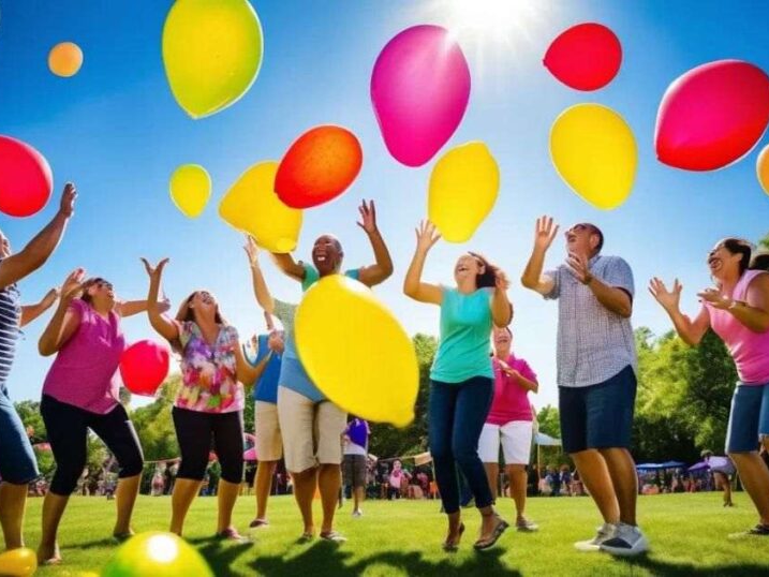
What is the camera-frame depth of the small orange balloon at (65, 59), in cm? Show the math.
Edge pixels: (47, 59), (83, 59)
Real size across the line of sight ~ 30.0 cm
Size in pixels = 83 - 47 = 36 px
Focal length ~ 630 px
Distance = focal length * real size / size in pixels = 630 * 30.0 / 36 = 525.0 cm
